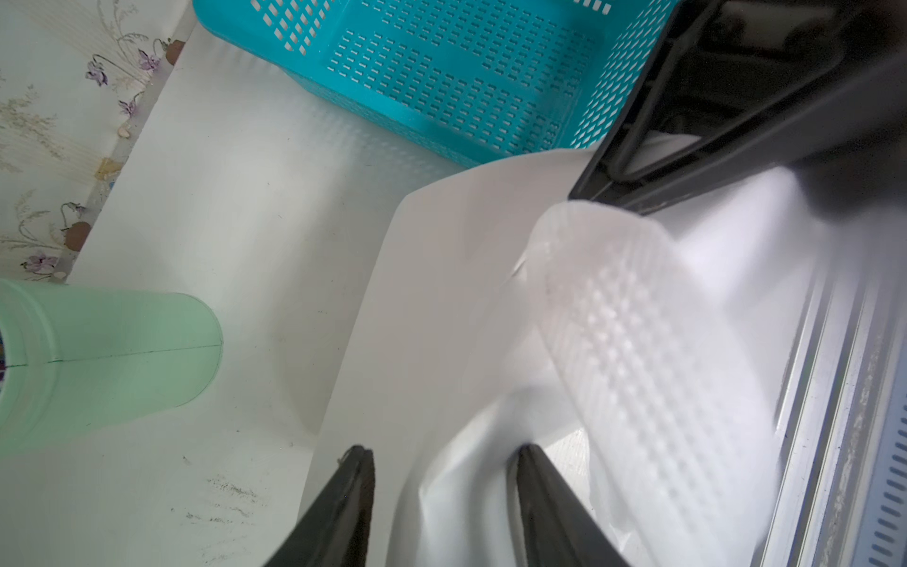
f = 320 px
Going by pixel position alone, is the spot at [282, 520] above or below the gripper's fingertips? below
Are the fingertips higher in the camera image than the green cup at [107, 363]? no
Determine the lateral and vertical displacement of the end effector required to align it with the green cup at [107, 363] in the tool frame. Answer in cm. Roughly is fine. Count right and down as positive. [-23, 5]
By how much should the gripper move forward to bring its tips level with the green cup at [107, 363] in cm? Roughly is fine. 10
